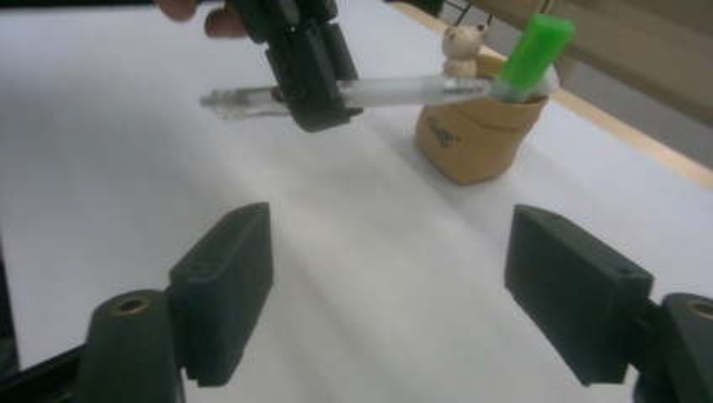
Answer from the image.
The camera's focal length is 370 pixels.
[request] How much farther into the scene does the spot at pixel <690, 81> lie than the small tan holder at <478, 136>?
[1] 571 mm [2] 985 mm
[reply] [2] 985 mm
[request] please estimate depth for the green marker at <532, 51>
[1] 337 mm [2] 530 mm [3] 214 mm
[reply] [3] 214 mm
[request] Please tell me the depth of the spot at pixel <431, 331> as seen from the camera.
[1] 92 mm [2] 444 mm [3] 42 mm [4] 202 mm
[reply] [4] 202 mm
